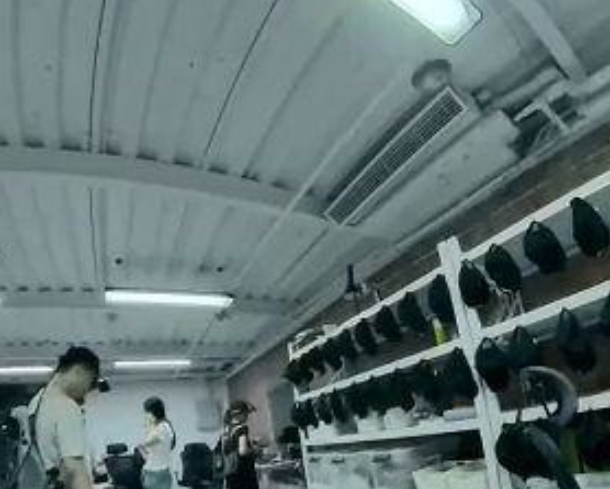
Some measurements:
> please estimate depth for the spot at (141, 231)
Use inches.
approx. 119.2 inches
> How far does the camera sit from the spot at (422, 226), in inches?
approx. 113.1 inches
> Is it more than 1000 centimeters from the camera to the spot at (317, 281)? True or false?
false
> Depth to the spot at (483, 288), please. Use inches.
approx. 62.4 inches
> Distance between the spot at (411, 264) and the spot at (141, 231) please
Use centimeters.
approx. 251.0 centimeters
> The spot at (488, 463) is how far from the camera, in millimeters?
approx. 1239 millimeters
